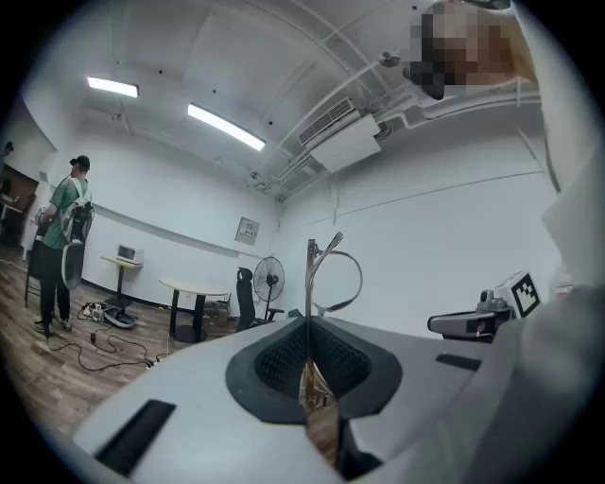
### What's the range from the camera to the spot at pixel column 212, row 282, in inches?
The camera is 97.2 inches from the spot at pixel column 212, row 282.

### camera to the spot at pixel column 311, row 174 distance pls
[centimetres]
The depth is 266.7 centimetres.

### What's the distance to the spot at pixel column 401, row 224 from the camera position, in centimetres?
It's roughly 131.0 centimetres from the lens.

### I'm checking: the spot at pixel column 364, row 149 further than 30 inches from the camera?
Yes

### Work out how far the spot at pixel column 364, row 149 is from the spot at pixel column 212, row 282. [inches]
Around 133.3 inches.

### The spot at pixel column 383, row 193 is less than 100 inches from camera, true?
Yes

